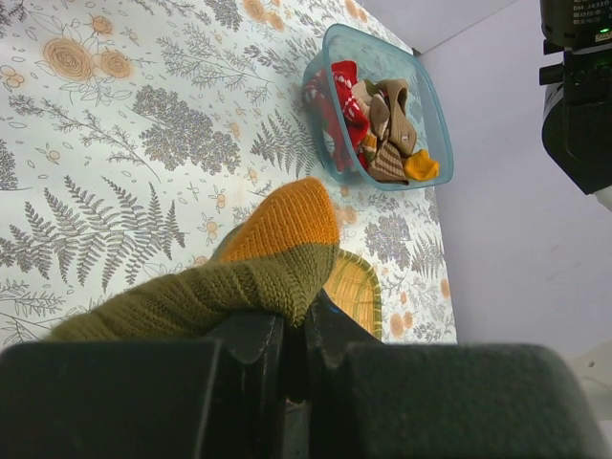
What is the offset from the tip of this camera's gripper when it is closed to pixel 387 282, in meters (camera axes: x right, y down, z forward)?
(0.151, 0.065, 0.478)

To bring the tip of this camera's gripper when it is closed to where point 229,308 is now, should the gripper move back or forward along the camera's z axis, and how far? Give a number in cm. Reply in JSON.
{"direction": "back", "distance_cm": 5.8}

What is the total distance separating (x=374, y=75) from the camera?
0.705 m

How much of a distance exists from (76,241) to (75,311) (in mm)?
57

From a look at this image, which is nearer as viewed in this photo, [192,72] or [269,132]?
[192,72]

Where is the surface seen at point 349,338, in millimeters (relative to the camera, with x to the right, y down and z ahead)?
(11, 22, 80)

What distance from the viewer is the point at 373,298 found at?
539 millimetres

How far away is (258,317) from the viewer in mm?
93

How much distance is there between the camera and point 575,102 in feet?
0.670

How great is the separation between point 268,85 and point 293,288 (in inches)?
18.50

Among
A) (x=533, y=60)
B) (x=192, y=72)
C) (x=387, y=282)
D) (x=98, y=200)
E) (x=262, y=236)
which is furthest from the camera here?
(x=533, y=60)

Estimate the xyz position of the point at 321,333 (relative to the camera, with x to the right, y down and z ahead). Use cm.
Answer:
(0.5, 2.2, 8.2)

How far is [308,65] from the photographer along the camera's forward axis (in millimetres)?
548

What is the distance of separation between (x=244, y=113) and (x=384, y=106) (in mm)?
228

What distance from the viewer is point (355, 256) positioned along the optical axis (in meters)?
0.516

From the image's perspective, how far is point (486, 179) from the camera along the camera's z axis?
2.639 feet

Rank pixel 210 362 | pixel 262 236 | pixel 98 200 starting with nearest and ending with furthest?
pixel 210 362 → pixel 262 236 → pixel 98 200

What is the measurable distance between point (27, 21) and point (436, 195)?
2.600 feet

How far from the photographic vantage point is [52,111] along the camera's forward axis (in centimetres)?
31.2

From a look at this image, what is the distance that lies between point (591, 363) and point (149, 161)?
48.0 cm

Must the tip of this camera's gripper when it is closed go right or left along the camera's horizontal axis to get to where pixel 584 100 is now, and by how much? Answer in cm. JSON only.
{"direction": "right", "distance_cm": 15.8}

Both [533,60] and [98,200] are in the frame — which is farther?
[533,60]

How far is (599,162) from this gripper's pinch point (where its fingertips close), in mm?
200

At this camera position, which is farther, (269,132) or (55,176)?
(269,132)

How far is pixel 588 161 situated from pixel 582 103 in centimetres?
3.6

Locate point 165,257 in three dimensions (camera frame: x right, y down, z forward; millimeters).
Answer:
(-127, 24, 359)

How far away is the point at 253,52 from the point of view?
0.504m
